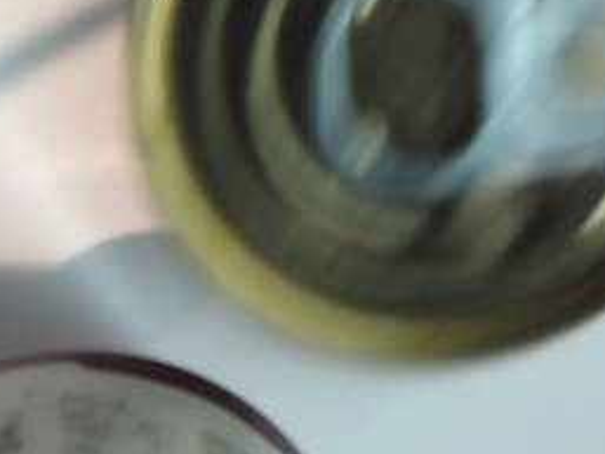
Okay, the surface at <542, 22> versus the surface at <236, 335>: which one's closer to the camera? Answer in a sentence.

Looking at the surface at <542, 22> and the surface at <236, 335>, what sits nearer the lens is the surface at <542, 22>.

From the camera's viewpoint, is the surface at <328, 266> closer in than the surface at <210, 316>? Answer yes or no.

Yes.

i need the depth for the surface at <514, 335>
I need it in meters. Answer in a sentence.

The surface at <514, 335> sits 0.110 m from the camera.

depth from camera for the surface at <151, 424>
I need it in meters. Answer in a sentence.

The surface at <151, 424> is at a depth of 0.099 m.

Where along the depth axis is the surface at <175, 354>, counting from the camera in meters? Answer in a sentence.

The depth of the surface at <175, 354> is 0.147 m.

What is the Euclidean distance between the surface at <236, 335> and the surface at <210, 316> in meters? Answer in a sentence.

Taking depth into account, the surface at <236, 335> and the surface at <210, 316> are 0.004 m apart.

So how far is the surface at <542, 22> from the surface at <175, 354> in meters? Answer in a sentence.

The distance separating the surface at <542, 22> and the surface at <175, 354> is roughly 0.071 m.

